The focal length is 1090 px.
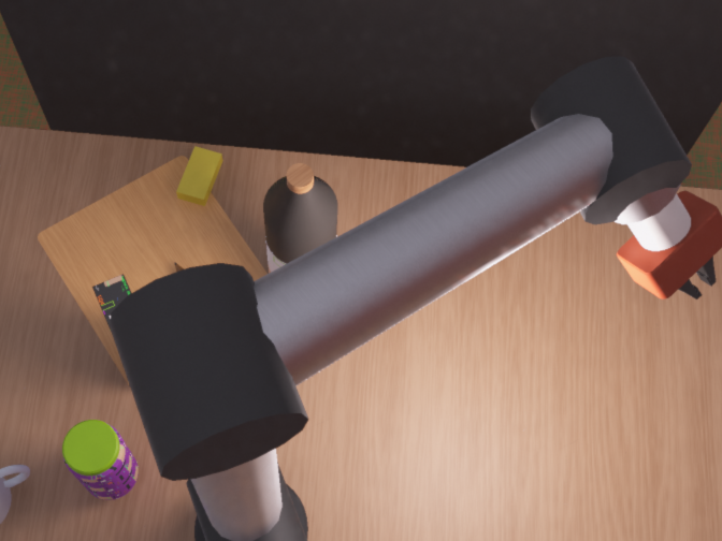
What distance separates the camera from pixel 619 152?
94.4 cm

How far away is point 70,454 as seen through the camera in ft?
4.096

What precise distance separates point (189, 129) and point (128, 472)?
2.697ft

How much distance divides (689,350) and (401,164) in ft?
1.567

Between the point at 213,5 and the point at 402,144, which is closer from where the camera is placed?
the point at 213,5

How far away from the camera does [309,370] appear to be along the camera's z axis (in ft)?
2.543

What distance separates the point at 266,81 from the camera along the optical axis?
1.810 metres

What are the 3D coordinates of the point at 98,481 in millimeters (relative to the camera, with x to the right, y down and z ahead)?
(-304, 245, 1270)

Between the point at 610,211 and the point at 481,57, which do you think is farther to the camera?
the point at 481,57

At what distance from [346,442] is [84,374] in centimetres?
35.5

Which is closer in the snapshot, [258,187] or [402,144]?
[258,187]

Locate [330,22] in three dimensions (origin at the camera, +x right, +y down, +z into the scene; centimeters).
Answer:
(-4.6, -37.4, 164.7)

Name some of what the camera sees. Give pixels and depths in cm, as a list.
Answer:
- jar (100, 459): 124.7 cm
- block (199, 176): 153.3 cm

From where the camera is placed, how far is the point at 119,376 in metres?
1.438

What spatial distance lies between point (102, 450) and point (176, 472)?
0.546m

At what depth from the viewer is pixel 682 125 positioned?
1.836m

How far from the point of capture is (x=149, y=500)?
1377 millimetres

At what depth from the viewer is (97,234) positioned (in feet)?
4.970
